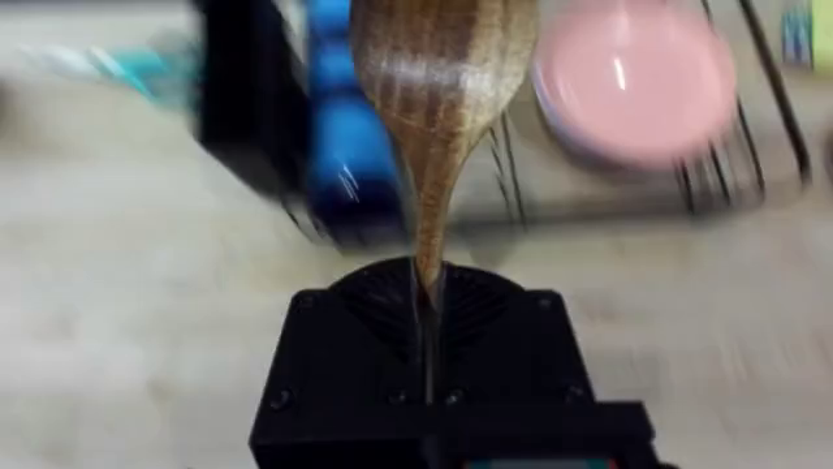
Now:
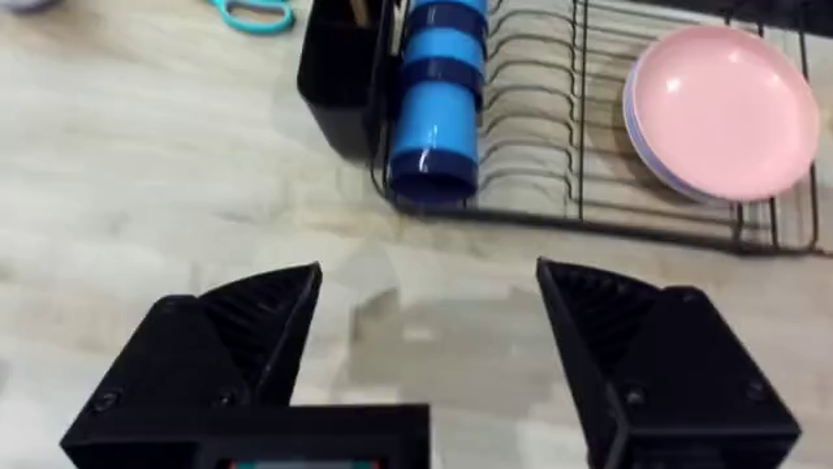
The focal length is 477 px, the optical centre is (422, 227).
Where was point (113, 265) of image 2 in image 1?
[64, 352]
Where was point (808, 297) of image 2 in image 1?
[778, 249]
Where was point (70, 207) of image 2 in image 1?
[19, 303]
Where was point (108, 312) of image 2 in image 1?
[62, 400]
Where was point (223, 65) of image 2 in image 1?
[154, 142]
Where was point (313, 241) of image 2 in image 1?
[258, 291]
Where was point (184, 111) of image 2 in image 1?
[121, 191]
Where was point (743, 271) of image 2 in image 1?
[703, 236]
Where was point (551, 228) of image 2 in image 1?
[495, 232]
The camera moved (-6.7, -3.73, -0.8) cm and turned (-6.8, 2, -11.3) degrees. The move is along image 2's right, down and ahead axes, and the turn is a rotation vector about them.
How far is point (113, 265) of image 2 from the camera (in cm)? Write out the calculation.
In image 1: (64, 352)
Lens distortion: small
Without the rotation = (64, 352) rotated by (6.8, -2, 11.3) degrees = (31, 222)
Shift in x = 31 − 113 = -82 px
Pixels from centre = 31 − 422 = -391 px
Depth = (focal length × move right − pixels from centre × move ahead) ÷ shift = (477 × (-6.7) − (-391) × (-0.8)) ÷ (-82) = (-3195.9 − 312.8) ÷ (-82) = -3508.7 ÷ (-82) = 42.8 cm
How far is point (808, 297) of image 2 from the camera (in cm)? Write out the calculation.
In image 1: (778, 249)
Lens distortion: small
Without the rotation = (778, 249) rotated by (6.8, -2, 11.3) degrees = (745, 259)
Shift in x = 745 − 808 = -63 px
Pixels from centre = 745 − 422 = 323 px
Depth = (focal length × move right − pixels from centre × move ahead) ÷ shift = (477 × (-6.7) − 323 × (-0.8)) ÷ (-63) = (-3195.9 − (-258.4)) ÷ (-63) = -2937.5 ÷ (-63) = 46.6 cm
